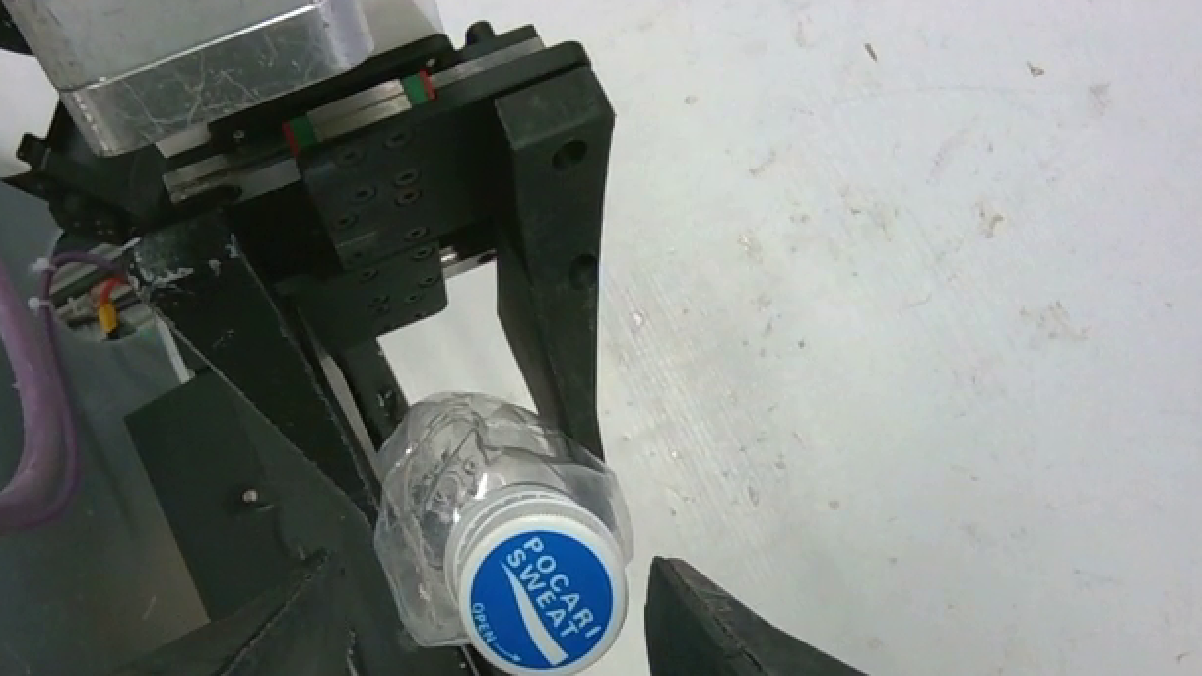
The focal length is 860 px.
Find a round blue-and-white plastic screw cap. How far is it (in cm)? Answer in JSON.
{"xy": [538, 580], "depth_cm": 14.5}
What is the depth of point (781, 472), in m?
0.489
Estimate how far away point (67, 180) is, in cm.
41.8
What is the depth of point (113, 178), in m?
0.430
